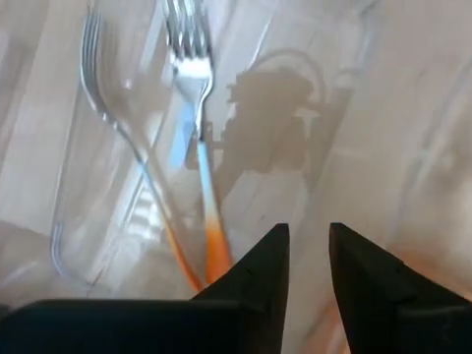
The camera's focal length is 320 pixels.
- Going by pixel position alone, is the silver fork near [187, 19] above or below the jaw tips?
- above
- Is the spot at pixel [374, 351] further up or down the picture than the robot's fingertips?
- down
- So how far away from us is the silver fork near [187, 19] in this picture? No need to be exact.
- 17 cm
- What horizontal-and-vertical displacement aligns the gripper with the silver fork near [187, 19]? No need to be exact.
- left by 6 cm, up by 8 cm
